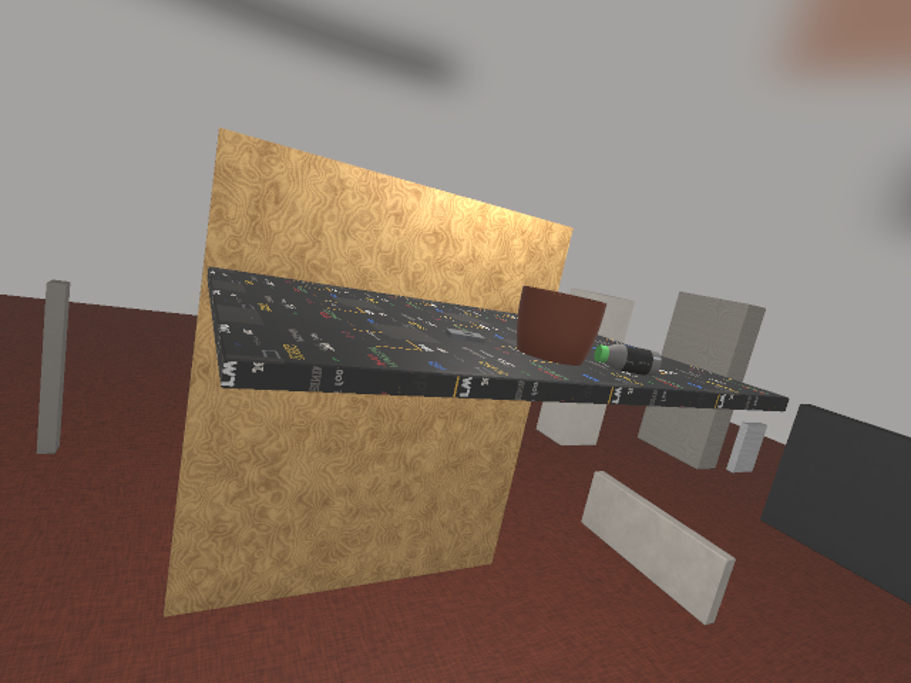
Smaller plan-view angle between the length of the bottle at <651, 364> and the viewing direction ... 84 degrees
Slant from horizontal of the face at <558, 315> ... 87 degrees
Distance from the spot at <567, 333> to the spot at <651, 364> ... 7 inches
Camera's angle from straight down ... 80 degrees
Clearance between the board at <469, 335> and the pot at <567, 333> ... 2 inches
